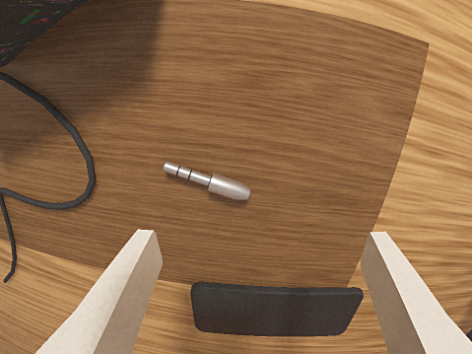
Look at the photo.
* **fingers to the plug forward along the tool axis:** 7.4 centimetres
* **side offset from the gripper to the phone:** right: 1.0 centimetres
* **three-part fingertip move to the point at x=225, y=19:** left: 2.0 centimetres; up: 7.7 centimetres; forward: 8.3 centimetres
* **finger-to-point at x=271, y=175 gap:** 8.6 centimetres
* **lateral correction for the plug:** left
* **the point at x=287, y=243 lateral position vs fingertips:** right: 1.8 centimetres
